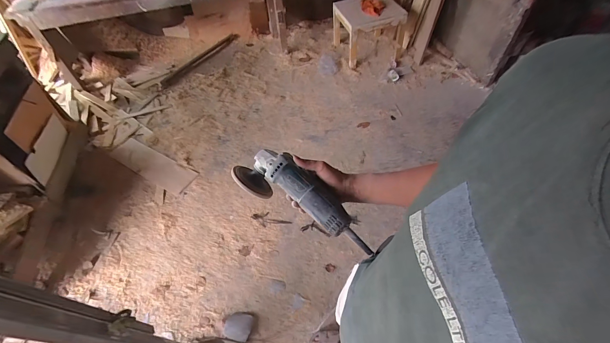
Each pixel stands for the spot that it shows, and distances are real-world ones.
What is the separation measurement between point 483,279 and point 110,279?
1996mm

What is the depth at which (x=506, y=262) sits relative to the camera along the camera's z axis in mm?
197

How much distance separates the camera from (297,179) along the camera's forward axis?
0.581 m

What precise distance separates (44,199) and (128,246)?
584 mm

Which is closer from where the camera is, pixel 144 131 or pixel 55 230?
pixel 55 230

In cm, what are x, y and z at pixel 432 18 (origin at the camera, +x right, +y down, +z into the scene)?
(106.0, -127.2, 237.0)

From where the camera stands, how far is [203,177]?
2.108 metres

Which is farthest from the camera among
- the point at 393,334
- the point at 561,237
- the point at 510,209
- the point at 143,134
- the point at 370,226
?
the point at 143,134

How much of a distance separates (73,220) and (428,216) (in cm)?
232.4

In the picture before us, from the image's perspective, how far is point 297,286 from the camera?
5.072ft

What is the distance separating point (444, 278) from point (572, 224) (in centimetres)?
10.6

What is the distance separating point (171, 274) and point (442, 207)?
68.40 inches

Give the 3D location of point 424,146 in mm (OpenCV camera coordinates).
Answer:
(859, -180, 2060)

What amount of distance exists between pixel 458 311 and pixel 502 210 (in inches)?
3.69

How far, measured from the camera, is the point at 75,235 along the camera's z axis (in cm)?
188.8

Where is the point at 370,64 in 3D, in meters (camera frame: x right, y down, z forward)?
(0.620, -1.019, 2.710)

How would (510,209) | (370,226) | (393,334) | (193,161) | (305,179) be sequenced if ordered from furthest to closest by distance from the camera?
(193,161) → (370,226) → (305,179) → (393,334) → (510,209)

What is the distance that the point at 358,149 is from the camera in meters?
2.114

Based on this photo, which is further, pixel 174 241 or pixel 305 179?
pixel 174 241

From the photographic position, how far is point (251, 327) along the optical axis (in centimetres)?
144.0

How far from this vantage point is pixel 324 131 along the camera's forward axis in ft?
7.467

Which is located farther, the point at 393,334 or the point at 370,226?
the point at 370,226

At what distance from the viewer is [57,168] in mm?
1851
